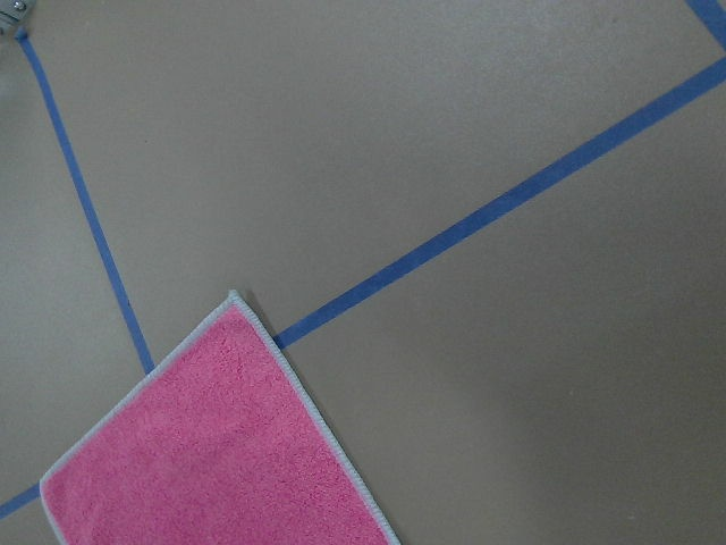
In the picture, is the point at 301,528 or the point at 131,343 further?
the point at 131,343

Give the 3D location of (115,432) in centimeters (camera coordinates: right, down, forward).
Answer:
(-18.3, 11.9, 38.5)

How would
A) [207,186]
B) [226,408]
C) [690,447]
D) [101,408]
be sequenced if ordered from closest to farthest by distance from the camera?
[690,447] → [226,408] → [207,186] → [101,408]

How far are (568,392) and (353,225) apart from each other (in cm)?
15.2

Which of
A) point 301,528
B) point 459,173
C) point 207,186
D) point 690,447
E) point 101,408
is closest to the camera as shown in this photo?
point 690,447

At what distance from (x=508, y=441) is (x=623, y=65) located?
20.2 centimetres

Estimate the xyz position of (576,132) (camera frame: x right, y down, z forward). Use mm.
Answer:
(111, -72, 271)

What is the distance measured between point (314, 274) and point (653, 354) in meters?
0.19

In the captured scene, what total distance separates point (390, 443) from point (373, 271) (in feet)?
0.33

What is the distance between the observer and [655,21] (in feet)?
0.85

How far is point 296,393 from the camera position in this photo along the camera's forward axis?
32.5cm

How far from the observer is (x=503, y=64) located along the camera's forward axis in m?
0.29

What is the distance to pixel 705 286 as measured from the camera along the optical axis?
9.61 inches

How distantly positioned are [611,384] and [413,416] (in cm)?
10.5

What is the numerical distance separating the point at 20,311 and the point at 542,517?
0.43 metres

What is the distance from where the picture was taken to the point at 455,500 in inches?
11.23

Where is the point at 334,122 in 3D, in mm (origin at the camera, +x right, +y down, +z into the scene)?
(-18, -93, 330)

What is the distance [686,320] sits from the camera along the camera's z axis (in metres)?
0.25

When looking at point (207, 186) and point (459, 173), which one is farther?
point (207, 186)

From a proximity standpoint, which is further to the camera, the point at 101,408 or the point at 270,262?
the point at 101,408

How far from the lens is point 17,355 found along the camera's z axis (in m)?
0.44

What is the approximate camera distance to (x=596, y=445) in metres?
0.26

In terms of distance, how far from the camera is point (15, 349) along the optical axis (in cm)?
43.9
